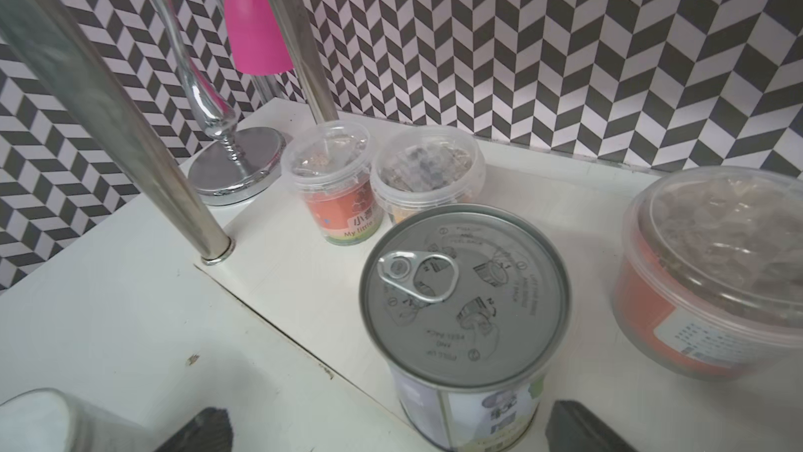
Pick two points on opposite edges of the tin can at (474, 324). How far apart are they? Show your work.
Physical span: about 7.1 cm
Opposite edges: (388, 364), (568, 282)
Span in the image = sqrt((568 - 388)^2 + (364 - 282)^2) = 198 px
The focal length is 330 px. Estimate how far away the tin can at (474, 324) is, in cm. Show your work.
Distance from the camera = focal length * physical span / span in the image = 330 * 7.1 / 198 = 11.8 cm
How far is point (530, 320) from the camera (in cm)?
11.5
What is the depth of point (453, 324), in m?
0.118
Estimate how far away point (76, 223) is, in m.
0.490
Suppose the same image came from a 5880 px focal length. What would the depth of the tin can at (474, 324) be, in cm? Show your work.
Distance from the camera = focal length * physical span / span in the image = 5880 * 7.1 / 198 = 210.8 cm
